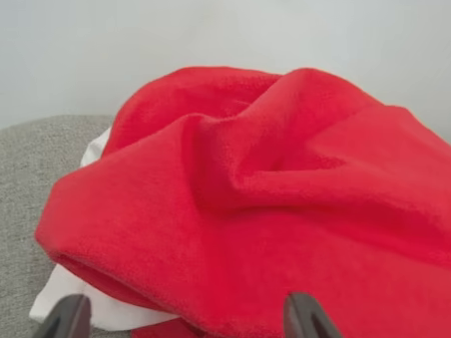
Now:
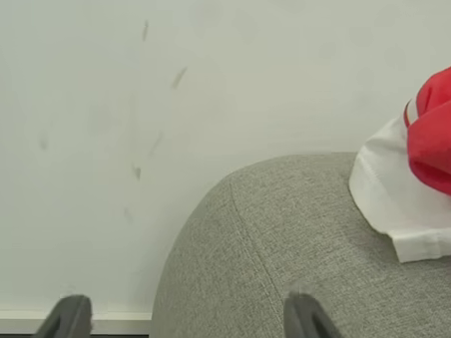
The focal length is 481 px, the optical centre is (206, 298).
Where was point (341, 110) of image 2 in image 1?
[171, 40]
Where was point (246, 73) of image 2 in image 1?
out of view
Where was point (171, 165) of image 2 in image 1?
out of view
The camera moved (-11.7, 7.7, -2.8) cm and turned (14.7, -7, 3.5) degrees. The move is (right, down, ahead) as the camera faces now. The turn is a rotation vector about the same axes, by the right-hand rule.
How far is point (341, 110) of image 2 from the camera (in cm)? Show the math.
In image 1: (171, 40)
Lens distortion: small
Corrected for the turn = (171, 40) rotated by (-14.7, 7, -3.5) degrees = (220, 184)
Parallax in x = 220 - 341 = -121 px
Pixels from centre = 220 - 206 = 14 px
Depth = (focal length * move right - pixels from centre * move ahead) / parallax = (481 * (-11.7) - 14 * (-2.8)) / (-121) = (-5627.7 - (-39.2)) / (-121) = -5588.5 / (-121) = 46.2 cm
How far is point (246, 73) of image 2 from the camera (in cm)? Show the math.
In image 1: out of view, so can't triangulate
Estimated depth ≈ 42.8 cm
